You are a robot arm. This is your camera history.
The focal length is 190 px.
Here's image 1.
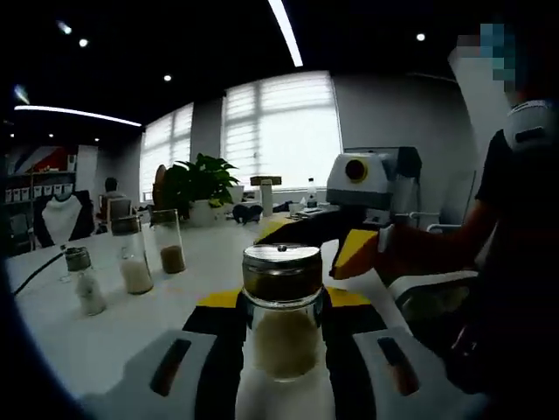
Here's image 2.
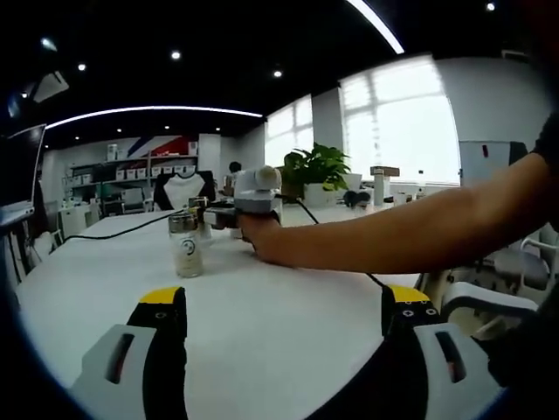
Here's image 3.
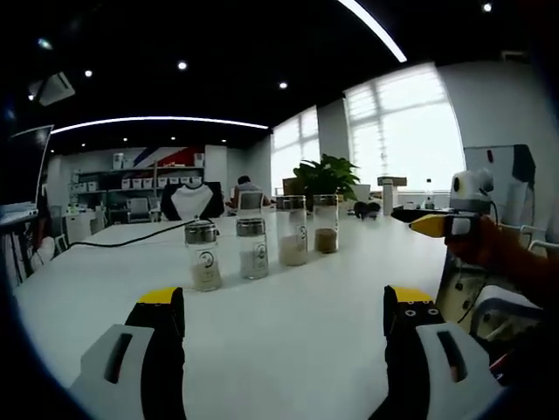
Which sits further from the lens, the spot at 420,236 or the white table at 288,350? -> The spot at 420,236
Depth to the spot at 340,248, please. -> 0.41 m
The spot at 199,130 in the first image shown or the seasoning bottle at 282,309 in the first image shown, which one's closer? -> The seasoning bottle at 282,309 in the first image shown
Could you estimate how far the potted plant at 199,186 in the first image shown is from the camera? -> 0.81 m
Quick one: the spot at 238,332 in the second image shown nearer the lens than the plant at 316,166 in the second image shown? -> Yes
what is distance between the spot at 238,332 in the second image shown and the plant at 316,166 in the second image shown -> 0.92 m
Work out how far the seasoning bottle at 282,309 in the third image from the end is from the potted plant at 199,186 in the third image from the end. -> 0.85 m
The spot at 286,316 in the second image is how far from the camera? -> 0.15 m
